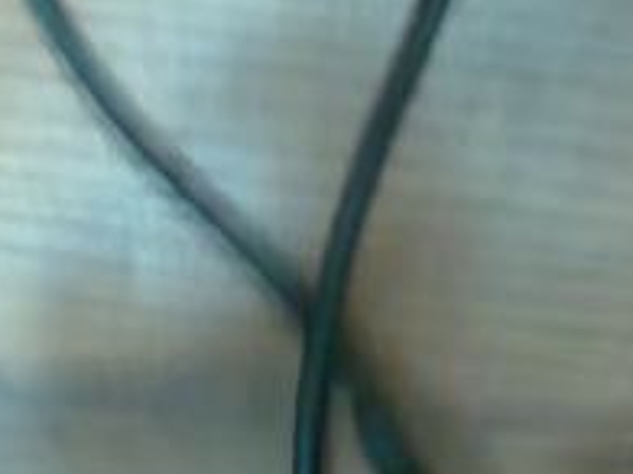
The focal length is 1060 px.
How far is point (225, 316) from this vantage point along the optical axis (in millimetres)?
152

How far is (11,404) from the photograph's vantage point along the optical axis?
154 millimetres

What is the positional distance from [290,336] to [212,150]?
0.029 meters

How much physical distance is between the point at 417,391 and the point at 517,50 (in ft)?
0.165

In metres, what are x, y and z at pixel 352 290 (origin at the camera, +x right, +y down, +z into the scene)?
(0.005, 0.008, 0.151)

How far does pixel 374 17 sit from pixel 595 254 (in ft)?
0.150

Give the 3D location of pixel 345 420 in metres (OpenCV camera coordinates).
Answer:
(0.004, 0.026, 0.153)

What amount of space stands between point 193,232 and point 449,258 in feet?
0.120

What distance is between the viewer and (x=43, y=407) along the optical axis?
0.154 meters

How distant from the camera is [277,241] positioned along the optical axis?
15.1 centimetres

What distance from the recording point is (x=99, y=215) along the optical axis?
0.494 ft

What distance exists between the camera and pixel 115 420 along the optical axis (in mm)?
154

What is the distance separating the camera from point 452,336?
0.152 metres

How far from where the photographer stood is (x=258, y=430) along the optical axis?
0.153 m

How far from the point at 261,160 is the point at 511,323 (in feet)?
0.139

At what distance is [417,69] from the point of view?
0.148 m

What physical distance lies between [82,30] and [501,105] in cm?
6.0

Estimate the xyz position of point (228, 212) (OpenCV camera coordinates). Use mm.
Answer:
(-13, -4, 150)
